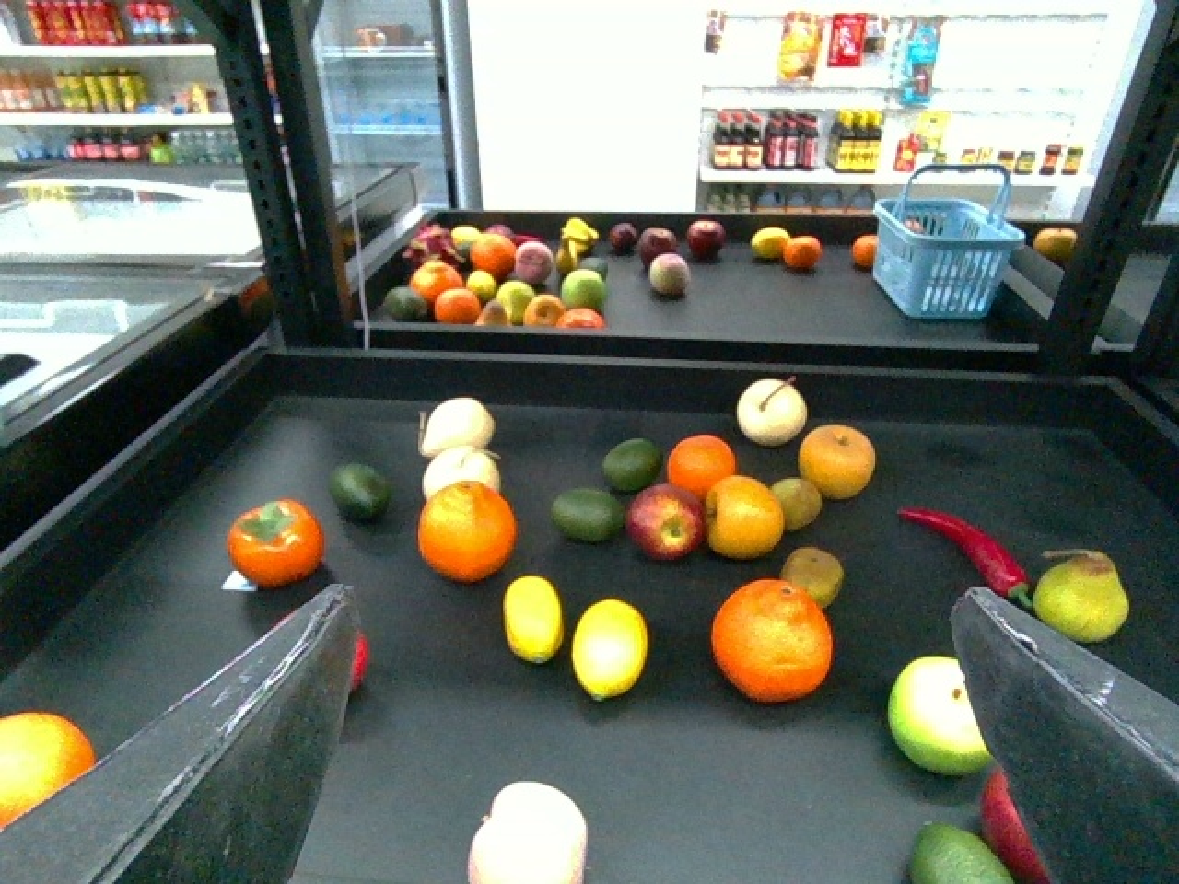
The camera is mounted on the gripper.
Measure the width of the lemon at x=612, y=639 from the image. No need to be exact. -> ~63 millimetres.
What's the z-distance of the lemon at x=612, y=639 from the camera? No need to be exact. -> ~617 millimetres.
